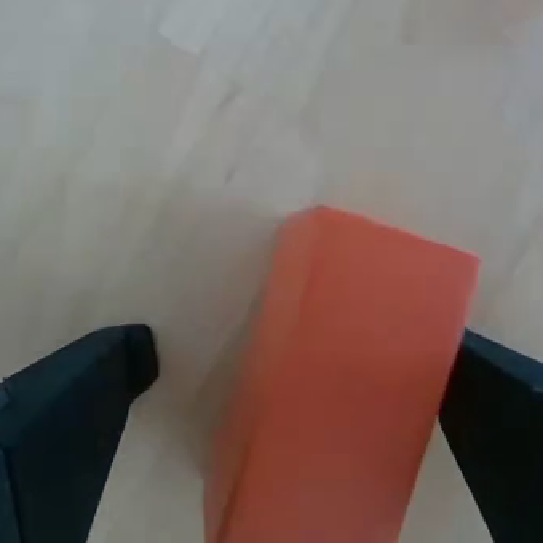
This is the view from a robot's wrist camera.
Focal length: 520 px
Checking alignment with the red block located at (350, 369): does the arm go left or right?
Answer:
Right
